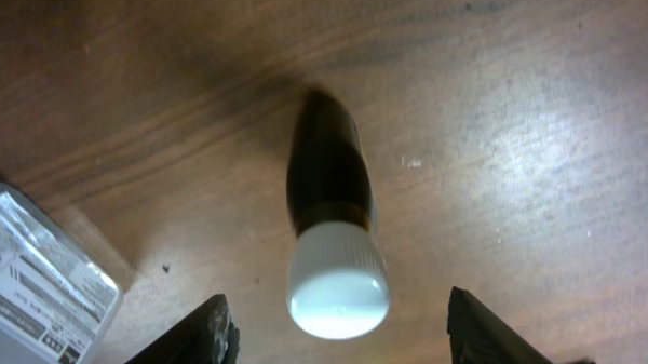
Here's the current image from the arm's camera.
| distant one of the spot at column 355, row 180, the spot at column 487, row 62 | spot at column 487, row 62 |
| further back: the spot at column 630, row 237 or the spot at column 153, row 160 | spot at column 630, row 237 |
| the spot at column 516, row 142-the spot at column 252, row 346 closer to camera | spot at column 516, row 142 |
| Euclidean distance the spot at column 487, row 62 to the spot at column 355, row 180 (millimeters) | 101 |
